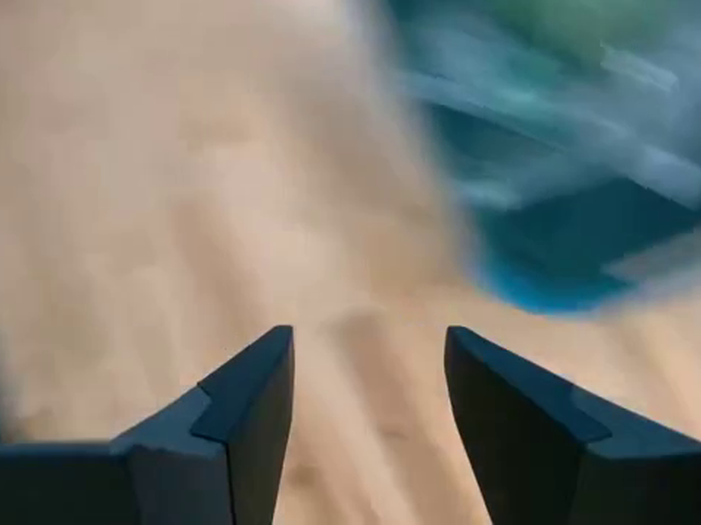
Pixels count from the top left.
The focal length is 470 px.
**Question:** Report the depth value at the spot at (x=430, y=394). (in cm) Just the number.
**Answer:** 34.8

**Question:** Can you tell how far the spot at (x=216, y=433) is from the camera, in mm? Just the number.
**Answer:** 59

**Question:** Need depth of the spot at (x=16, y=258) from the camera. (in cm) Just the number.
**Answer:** 45.5

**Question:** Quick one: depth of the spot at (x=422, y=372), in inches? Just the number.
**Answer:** 13.7

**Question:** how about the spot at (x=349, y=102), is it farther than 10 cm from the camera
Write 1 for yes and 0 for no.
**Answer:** 1

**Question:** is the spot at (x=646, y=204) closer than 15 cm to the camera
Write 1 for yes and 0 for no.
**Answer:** 0

